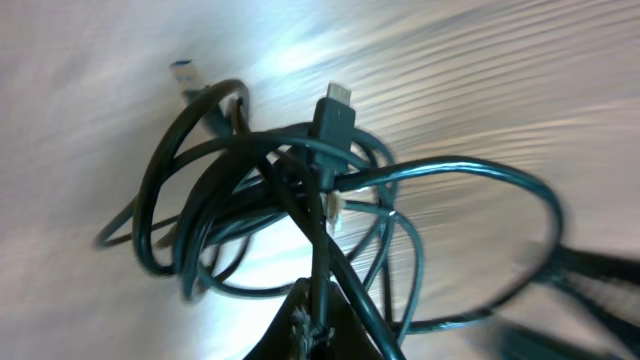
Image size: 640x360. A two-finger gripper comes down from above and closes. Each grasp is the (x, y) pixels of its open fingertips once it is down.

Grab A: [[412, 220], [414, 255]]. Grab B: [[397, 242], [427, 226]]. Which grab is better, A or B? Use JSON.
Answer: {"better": "B", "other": "too_narrow"}

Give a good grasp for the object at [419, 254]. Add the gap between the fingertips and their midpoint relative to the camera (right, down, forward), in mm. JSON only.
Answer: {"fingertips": [[399, 243], [426, 228]], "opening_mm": 31, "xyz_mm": [90, 54, 319]}

